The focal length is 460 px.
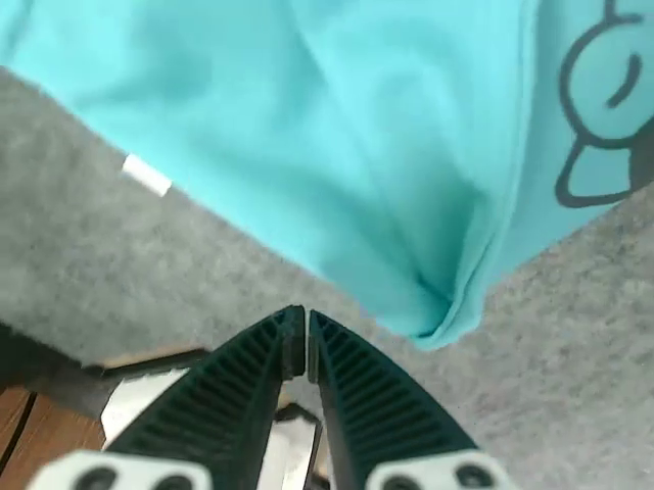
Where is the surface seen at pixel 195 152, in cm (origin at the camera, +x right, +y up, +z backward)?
(-4.6, 3.0, -14.9)

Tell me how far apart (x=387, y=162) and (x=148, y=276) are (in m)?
0.106

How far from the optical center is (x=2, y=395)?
0.717ft

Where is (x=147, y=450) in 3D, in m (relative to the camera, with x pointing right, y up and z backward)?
(-0.032, -0.035, -0.079)

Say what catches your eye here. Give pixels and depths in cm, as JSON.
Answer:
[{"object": "dark line drawing", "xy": [604, 101], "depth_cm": 12.9}]

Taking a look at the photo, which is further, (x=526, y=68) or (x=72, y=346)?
(x=72, y=346)

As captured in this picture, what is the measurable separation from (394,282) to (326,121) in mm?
61

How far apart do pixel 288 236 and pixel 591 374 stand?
0.138m

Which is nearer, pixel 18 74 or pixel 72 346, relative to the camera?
pixel 18 74

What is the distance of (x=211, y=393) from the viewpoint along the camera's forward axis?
0.094 metres

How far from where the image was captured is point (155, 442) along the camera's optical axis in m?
0.081

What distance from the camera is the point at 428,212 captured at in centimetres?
15.2

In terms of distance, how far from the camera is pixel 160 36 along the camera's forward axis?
0.129 meters

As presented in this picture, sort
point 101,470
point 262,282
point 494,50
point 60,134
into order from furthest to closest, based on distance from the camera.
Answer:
point 262,282
point 60,134
point 494,50
point 101,470

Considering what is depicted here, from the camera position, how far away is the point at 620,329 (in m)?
0.175

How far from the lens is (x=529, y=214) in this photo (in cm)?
14.9

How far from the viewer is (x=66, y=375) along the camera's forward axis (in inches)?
8.75

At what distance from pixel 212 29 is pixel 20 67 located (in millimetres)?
62
